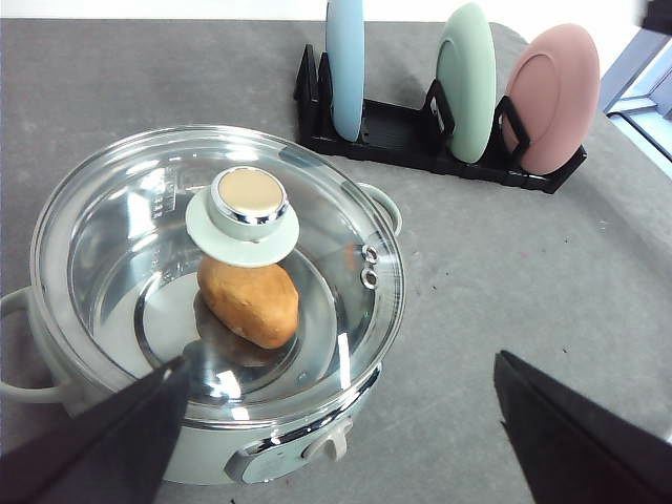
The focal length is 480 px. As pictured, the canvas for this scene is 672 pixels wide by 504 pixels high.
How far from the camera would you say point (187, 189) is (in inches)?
15.80

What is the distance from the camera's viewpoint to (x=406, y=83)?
81.4 cm

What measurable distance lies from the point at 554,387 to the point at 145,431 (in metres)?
0.087

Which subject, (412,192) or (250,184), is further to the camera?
(412,192)

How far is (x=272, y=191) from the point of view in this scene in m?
0.294

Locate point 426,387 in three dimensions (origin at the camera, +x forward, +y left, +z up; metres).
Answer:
(0.472, -0.076, -0.135)

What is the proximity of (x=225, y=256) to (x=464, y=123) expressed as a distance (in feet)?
1.413

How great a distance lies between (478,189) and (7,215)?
0.567 m

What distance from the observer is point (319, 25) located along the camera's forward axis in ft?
2.774

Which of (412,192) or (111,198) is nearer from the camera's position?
(111,198)

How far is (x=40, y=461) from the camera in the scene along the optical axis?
7.7 centimetres

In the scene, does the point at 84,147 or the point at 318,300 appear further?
the point at 84,147

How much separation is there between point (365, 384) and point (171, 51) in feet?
1.892

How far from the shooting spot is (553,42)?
613mm

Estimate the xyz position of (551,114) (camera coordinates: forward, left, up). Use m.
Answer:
(0.620, -0.262, 0.176)

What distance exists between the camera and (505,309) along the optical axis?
56.8 cm

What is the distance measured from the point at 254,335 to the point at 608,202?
0.660 m

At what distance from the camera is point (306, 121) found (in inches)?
23.99

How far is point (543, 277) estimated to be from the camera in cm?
62.2

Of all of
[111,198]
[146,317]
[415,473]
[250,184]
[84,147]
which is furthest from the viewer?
[84,147]

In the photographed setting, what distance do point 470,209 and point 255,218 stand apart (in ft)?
1.460

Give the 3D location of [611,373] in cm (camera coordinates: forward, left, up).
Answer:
(55.8, -30.5, -14.2)

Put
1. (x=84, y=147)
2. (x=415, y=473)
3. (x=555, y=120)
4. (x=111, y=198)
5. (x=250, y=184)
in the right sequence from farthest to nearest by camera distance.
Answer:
(x=555, y=120)
(x=84, y=147)
(x=415, y=473)
(x=111, y=198)
(x=250, y=184)
